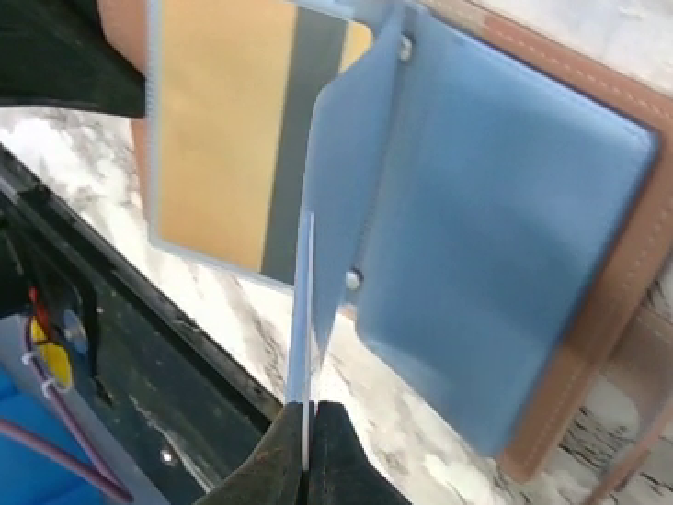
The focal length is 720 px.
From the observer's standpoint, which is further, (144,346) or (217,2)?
(144,346)

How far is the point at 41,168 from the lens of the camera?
1.382 ft

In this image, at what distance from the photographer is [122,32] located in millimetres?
197

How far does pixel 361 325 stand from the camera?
0.212 meters

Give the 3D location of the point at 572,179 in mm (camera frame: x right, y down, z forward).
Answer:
(49, -15, 150)

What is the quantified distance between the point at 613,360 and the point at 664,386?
0.013 meters

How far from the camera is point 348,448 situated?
108mm

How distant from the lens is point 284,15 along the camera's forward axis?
0.572ft

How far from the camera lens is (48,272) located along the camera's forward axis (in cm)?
44.6

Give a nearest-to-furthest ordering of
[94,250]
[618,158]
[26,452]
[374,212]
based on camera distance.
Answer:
1. [618,158]
2. [374,212]
3. [94,250]
4. [26,452]

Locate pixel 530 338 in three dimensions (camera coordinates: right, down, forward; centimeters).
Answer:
(4.5, 2.0, 16.8)

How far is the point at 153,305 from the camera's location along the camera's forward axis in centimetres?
38.2

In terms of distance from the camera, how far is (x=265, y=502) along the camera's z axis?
0.088 m

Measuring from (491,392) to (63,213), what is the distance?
0.341 meters

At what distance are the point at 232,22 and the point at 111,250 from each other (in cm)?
24.6

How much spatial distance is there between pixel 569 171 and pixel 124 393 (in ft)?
1.124

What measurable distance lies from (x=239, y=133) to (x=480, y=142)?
0.220 feet

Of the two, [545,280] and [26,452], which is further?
[26,452]

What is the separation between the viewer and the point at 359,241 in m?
0.198

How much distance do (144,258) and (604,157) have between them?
0.252m

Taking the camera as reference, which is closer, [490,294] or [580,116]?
[580,116]

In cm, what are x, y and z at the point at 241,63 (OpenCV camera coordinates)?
(-2.4, -4.7, 18.5)

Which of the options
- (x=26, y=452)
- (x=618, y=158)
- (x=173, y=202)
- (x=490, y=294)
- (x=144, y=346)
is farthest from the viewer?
(x=26, y=452)
